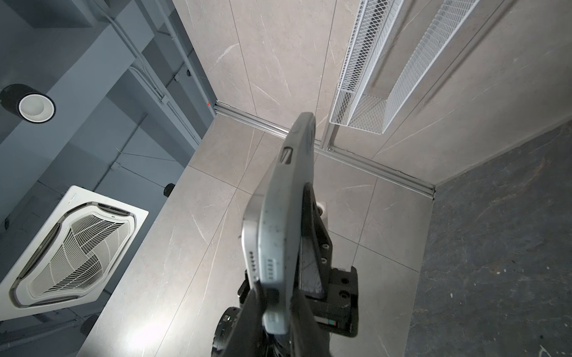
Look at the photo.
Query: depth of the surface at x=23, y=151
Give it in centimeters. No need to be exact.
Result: 139
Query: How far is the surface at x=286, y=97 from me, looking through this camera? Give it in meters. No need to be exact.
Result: 0.74
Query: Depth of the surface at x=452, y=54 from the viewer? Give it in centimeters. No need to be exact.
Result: 43
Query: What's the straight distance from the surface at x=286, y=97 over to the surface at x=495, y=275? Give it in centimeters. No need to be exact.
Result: 67
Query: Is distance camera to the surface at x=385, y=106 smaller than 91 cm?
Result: yes
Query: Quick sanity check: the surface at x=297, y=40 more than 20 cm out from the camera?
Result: yes
